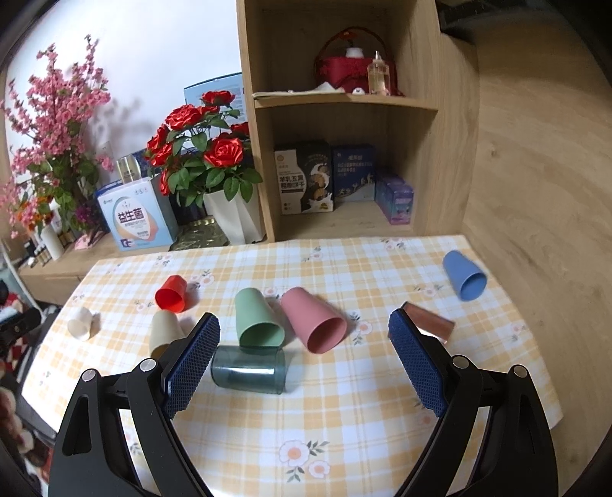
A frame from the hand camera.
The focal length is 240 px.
**Is the blue cup at (464, 275) less than 0.6 metres out from the lens? Reply YES or NO.**
YES

**Is the spot at (431, 164) less than 0.7 metres out from the lens? Reply YES or NO.**
YES

**Is the green cup at (257, 319) less than 0.5 metres out from the lens? Reply YES or NO.**
YES

